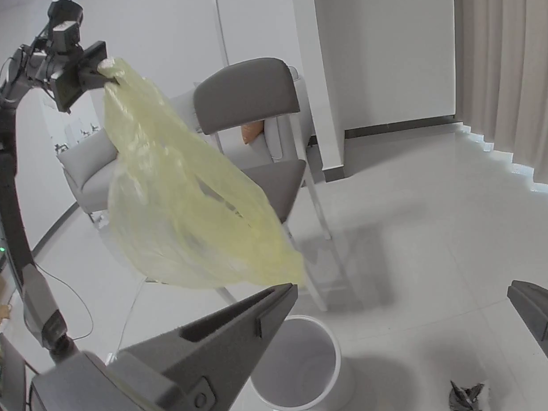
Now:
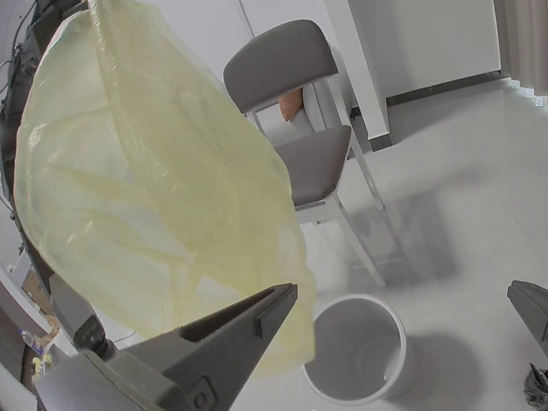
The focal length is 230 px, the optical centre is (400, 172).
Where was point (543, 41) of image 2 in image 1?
[493, 93]
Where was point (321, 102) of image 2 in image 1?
[281, 131]
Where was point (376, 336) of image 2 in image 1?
[317, 355]
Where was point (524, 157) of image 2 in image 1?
[465, 198]
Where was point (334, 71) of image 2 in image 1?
[296, 109]
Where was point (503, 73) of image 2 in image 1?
[456, 117]
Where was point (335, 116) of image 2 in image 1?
[293, 149]
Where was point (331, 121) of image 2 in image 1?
[288, 153]
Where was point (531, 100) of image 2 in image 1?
[480, 145]
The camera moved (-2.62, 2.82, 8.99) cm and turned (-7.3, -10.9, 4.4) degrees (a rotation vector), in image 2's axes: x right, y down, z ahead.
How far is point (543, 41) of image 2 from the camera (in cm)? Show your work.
Same point in image 1: (493, 93)
Lens distortion: too large to triangulate
Estimated depth ≈ 119.8 cm
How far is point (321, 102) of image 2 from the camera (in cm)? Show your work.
Same point in image 1: (281, 131)
Lens distortion: too large to triangulate
Estimated depth ≈ 120.8 cm
